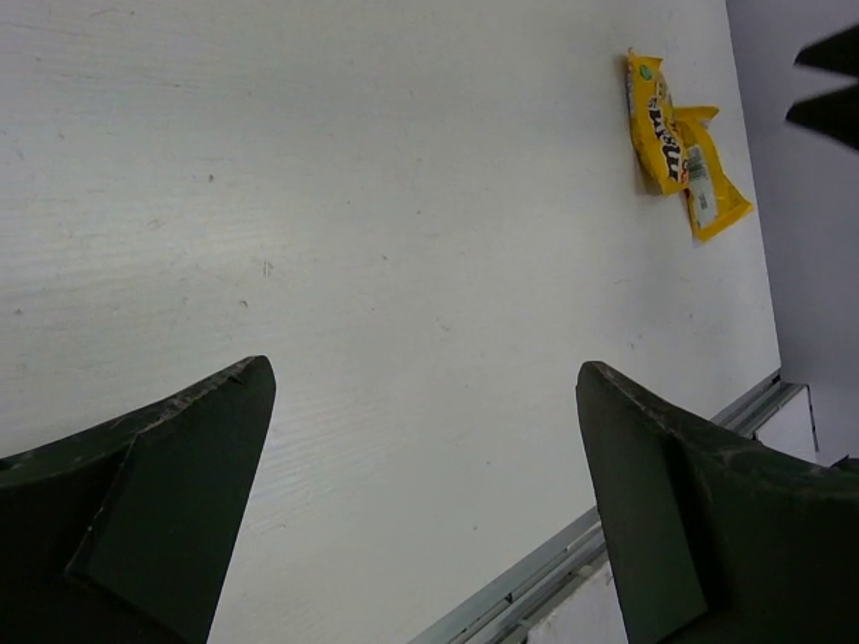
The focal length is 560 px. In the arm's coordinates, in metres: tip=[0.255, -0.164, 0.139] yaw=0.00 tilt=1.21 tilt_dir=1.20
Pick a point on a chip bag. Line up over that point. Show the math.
Chip bag: at (658, 145)
Spot straight below the gripper: (235, 384)
Gap right in the image ≈ 0.338 m
Gap up in the image ≈ 0.211 m
Image right, in the arm's axes = (cos(yaw), sin(yaw)) = (cos(0.00), sin(0.00)) = (1.000, 0.000)
Image up, in the arm's axes = (-sin(yaw), cos(yaw)) = (0.000, 1.000)
Move = gap right × image right + gap up × image up = 0.338 × (1.000, 0.000) + 0.211 × (0.000, 1.000) = (0.338, 0.211) m
Target = tip + move = (0.255, -0.164) + (0.338, 0.211) = (0.593, 0.047) m
Length of the move = √(0.338² + 0.211²) = 0.398 m
Lined up to begin with (within 0.02 m)? 0.398 ≥ 0.02, so no
